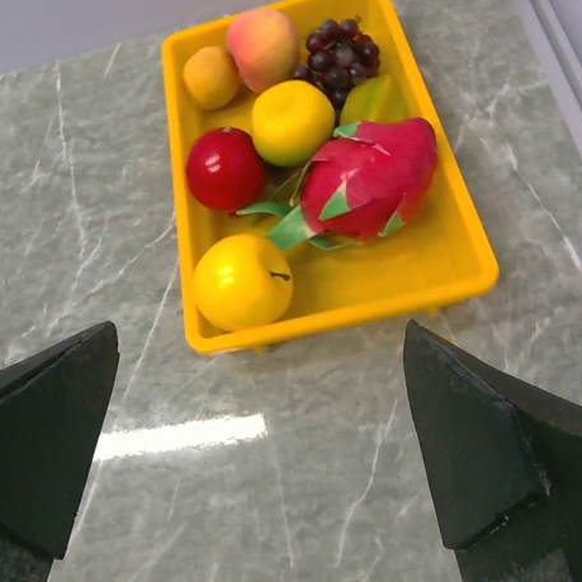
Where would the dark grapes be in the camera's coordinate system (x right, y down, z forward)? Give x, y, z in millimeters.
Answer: 62, -216, 481
